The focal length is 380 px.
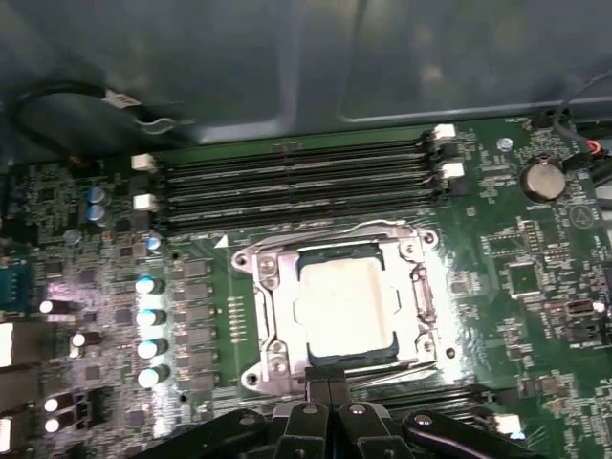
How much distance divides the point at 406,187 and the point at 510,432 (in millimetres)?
119

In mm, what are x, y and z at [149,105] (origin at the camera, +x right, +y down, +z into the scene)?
(-68, -56, 166)

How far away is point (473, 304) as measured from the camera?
0.610 feet

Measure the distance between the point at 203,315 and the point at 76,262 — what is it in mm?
70

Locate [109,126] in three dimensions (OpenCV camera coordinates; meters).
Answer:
(-0.089, -0.049, 0.173)

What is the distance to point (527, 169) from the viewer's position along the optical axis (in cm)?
19.7

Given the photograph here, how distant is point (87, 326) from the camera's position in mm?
177

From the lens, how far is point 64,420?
0.530ft

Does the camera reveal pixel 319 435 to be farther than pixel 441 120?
No

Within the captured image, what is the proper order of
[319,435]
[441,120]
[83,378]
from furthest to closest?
1. [441,120]
2. [83,378]
3. [319,435]

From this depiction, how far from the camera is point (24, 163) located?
193mm

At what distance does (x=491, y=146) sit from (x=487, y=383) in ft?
0.400

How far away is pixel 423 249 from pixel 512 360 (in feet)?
0.221

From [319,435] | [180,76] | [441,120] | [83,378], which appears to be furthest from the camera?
[441,120]

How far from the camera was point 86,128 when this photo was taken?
6.67 inches

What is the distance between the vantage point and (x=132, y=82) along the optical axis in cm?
14.9

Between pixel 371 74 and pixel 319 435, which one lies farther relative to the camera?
pixel 371 74

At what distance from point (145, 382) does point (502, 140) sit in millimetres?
215

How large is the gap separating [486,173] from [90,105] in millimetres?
192

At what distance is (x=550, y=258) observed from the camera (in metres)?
0.193

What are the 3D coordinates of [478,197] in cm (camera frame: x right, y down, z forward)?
(9.1, -1.9, 19.8)

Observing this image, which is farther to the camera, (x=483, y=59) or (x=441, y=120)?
(x=441, y=120)

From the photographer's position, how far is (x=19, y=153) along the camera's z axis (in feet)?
0.595
